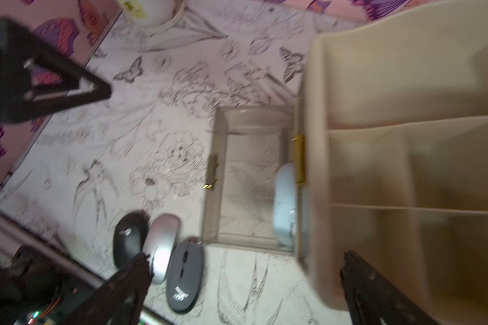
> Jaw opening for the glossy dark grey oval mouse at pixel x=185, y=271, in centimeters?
The glossy dark grey oval mouse at pixel x=185, y=271: about 6.2 cm.
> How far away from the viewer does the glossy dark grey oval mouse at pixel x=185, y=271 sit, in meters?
That's 0.345 m.
